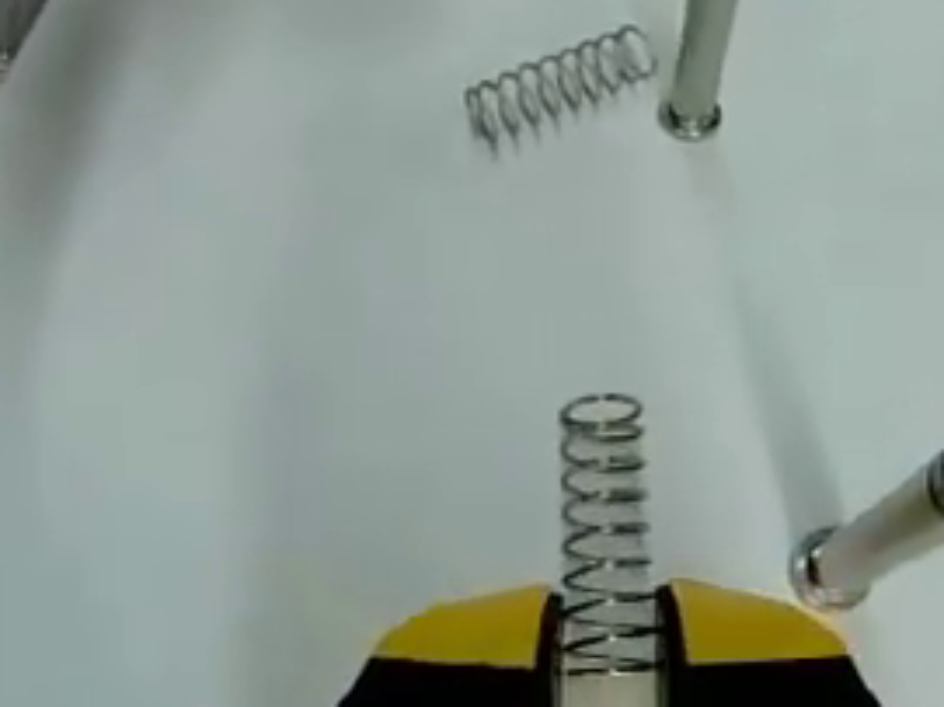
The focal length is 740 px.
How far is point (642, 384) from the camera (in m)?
0.15
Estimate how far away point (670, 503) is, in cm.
13.4
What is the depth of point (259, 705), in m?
0.11
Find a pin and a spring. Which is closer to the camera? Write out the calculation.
Pin: at (903, 524), depth ≈ 8.9 cm
Spring: at (604, 485), depth ≈ 13.5 cm
Compare the depths: 8.9 < 13.5
Answer: pin
